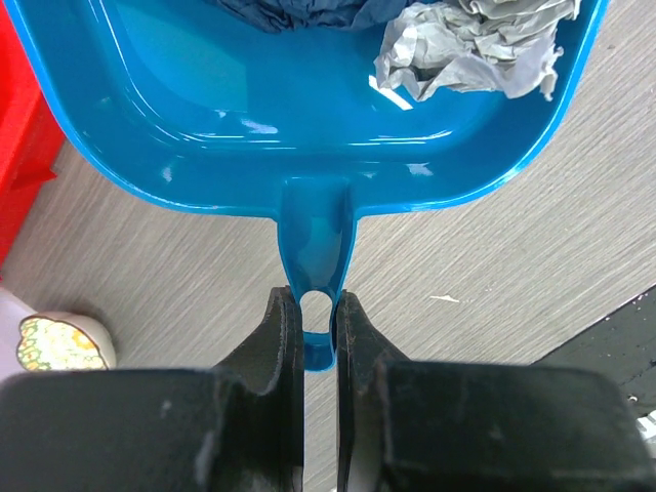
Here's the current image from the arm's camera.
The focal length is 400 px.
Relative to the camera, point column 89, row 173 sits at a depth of 0.35 m.
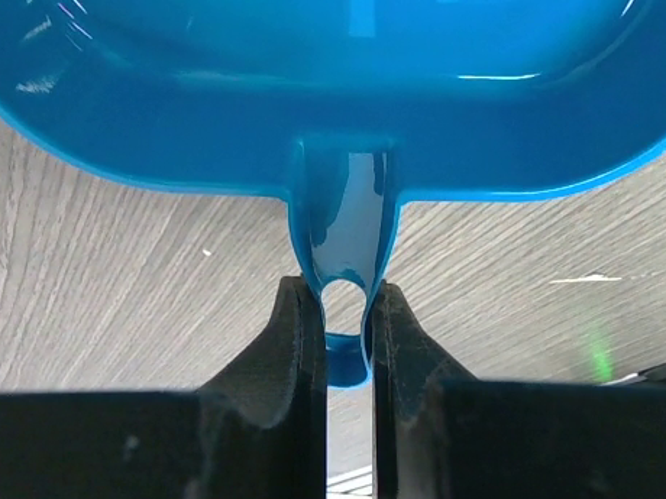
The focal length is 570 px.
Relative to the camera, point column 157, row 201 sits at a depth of 0.15 m.
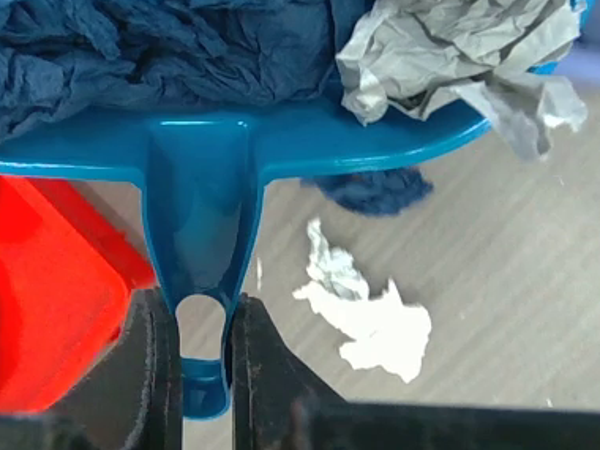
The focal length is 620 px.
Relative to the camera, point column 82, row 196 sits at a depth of 0.51 m.
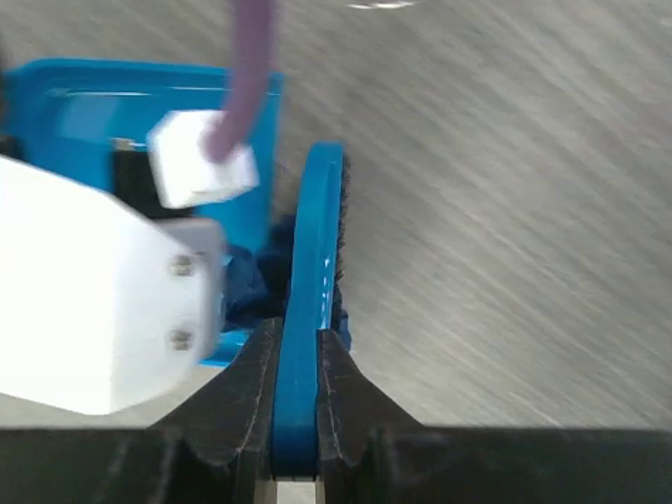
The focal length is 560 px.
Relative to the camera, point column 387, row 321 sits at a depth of 0.25 m.
